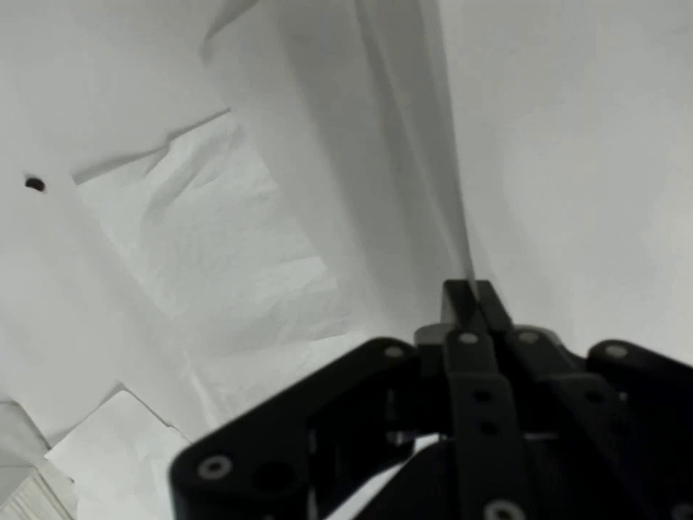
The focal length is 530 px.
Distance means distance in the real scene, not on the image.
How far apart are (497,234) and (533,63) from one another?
2.93 inches

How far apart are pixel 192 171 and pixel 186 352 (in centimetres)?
12.4

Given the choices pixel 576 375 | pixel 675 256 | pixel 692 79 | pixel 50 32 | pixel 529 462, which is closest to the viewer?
pixel 529 462

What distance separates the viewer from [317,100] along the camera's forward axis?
234mm

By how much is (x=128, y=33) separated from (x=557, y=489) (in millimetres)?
250

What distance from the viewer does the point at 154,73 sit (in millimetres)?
250

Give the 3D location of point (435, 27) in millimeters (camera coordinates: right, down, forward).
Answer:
(35, -91, 207)

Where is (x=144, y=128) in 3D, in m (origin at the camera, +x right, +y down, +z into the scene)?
(-0.100, -0.065, 0.267)

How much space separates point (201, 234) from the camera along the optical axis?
0.947 feet

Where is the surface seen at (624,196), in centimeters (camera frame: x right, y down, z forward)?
(11.6, -2.6, 21.6)

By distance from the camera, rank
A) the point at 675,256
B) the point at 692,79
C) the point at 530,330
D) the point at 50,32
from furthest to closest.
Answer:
the point at 50,32 > the point at 675,256 > the point at 692,79 > the point at 530,330

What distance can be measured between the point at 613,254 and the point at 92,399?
1.150ft

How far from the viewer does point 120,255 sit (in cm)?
31.3

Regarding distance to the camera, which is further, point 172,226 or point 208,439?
point 172,226

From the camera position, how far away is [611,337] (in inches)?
9.80

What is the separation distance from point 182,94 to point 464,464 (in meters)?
0.225

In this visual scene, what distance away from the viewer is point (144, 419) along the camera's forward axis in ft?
1.244

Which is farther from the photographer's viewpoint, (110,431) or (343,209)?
(110,431)

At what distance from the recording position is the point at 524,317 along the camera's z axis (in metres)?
0.257

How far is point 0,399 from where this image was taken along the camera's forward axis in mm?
415

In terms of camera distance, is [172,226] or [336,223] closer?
[336,223]

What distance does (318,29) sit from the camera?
0.718 ft
